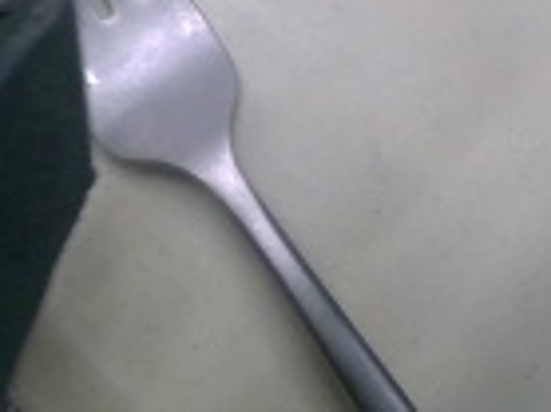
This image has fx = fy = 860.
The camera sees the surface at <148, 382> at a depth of 12.7 cm.
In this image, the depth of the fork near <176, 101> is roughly 12.9 cm.
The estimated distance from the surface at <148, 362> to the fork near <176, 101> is 3.8 cm.
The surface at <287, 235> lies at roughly 12.9 cm from the camera.
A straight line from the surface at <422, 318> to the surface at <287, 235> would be 2.4 cm long.
